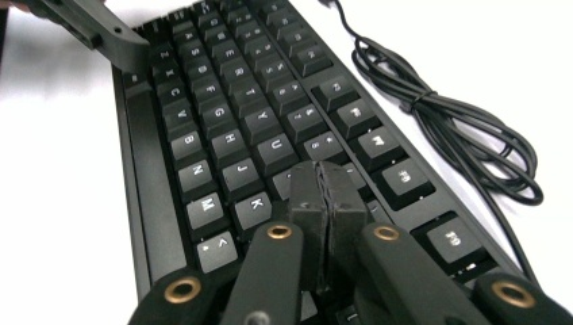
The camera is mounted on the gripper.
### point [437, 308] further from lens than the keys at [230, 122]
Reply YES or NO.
NO.

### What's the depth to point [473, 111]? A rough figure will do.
About 14 cm.

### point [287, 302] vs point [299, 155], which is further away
Point [299, 155].

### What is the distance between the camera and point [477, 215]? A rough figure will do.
About 12 cm.

